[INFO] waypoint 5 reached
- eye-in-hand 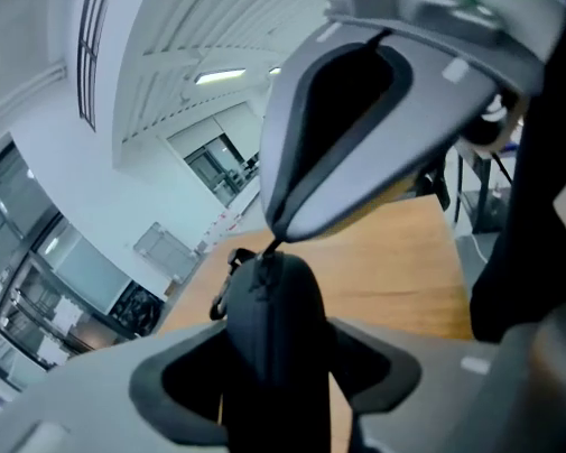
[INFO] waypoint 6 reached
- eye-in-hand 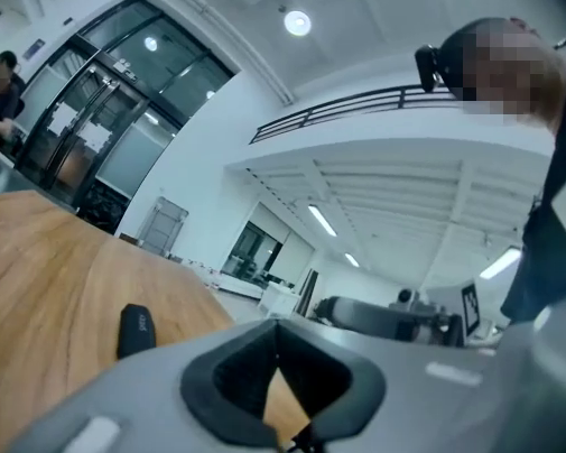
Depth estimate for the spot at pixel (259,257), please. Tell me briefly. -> It's about 446cm away.
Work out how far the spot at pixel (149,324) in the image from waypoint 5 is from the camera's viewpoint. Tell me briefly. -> Around 197cm.
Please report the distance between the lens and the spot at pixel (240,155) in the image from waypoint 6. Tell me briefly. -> Its depth is about 297cm.
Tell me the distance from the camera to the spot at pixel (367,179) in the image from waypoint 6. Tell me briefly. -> Looks like 202cm.
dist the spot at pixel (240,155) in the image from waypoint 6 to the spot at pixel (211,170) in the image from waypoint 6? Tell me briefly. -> Straight line: 64cm.
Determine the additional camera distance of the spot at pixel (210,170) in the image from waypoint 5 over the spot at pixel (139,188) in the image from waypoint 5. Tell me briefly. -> It's 133cm deeper.
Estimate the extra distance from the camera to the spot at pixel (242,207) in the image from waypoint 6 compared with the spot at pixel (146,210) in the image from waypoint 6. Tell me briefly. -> by 124cm
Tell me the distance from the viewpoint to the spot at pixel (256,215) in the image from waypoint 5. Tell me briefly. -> Maybe 352cm.
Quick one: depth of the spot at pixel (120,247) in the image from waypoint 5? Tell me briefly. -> It's 196cm away.
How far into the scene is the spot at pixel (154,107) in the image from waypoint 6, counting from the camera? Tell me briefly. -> Somewhere near 230cm.
